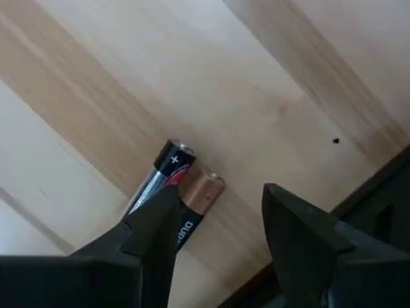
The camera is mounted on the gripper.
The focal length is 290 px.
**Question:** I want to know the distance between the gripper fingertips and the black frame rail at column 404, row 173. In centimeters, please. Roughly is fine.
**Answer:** 8

